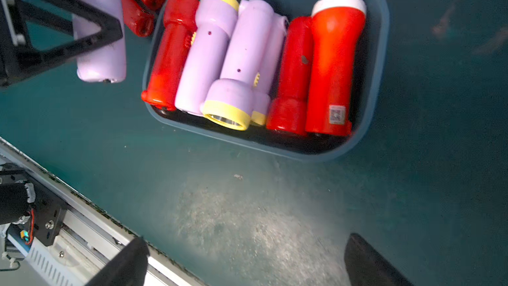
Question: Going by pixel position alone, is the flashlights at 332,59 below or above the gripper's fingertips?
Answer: above

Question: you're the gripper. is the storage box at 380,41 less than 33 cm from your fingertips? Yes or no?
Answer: yes

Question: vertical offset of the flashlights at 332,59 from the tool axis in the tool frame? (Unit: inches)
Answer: up: 1.9

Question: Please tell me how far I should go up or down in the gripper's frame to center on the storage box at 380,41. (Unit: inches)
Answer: up: 2.6

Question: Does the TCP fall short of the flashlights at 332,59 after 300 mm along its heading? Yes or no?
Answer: no

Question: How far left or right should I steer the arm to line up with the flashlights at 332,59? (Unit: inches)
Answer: right: 3.3

